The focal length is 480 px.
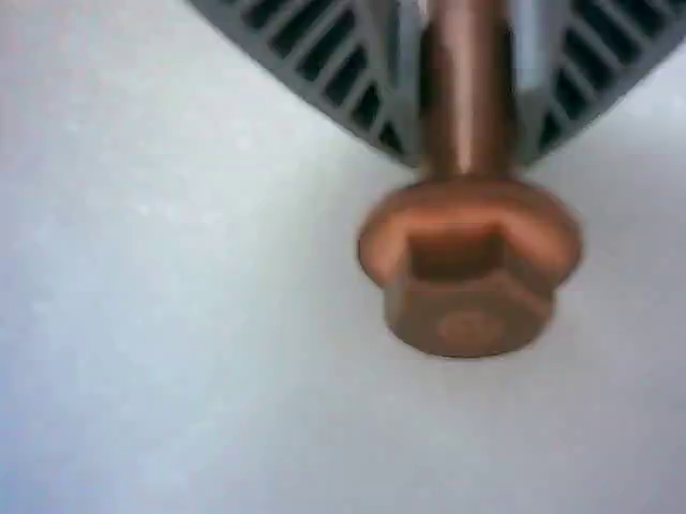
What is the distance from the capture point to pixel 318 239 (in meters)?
0.12

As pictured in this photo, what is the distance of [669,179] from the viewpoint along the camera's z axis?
105 mm

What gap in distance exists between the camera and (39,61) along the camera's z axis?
4.01 inches

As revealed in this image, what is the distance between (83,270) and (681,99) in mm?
142

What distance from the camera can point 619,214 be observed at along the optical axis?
109 millimetres

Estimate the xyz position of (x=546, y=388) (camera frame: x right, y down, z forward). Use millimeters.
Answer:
(56, 36, 133)

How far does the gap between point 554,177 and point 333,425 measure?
0.303 ft

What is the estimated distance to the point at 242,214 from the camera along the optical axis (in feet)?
0.38

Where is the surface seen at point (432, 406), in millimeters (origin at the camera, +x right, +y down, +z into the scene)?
(26, 43, 139)

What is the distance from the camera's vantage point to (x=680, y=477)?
14.5cm

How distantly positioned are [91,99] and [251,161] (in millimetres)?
36

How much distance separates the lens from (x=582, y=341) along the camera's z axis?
0.12 meters

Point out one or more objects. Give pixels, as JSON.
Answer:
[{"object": "copper bolt", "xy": [468, 269]}]

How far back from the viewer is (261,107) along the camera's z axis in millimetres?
103
